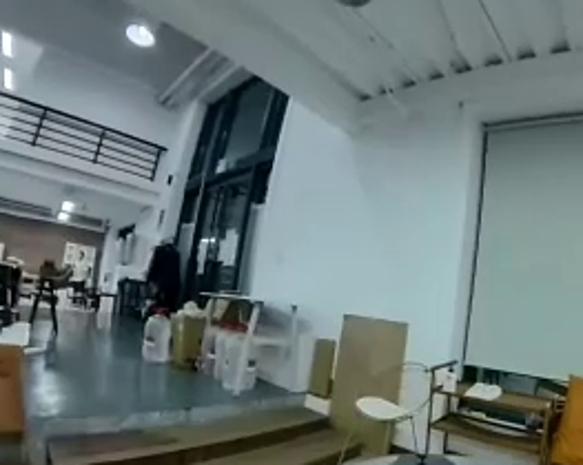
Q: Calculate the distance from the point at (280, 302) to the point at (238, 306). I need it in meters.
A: Approximately 0.433 meters.
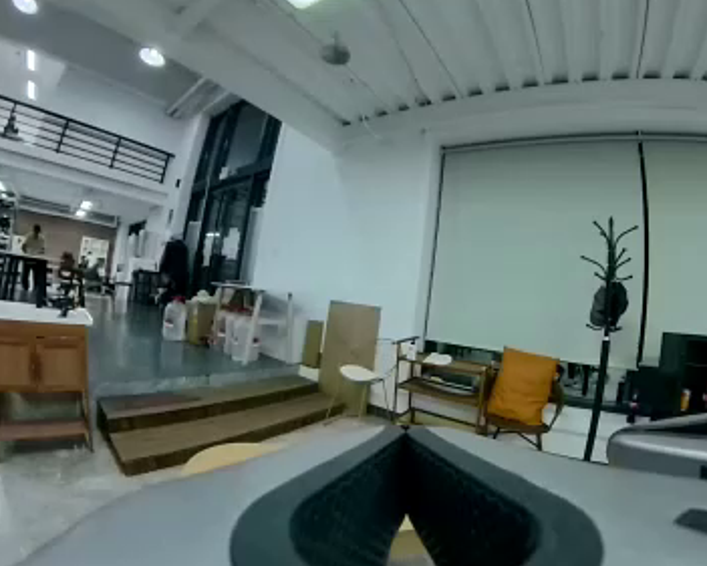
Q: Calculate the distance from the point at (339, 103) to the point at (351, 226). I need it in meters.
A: Approximately 1.274 meters.
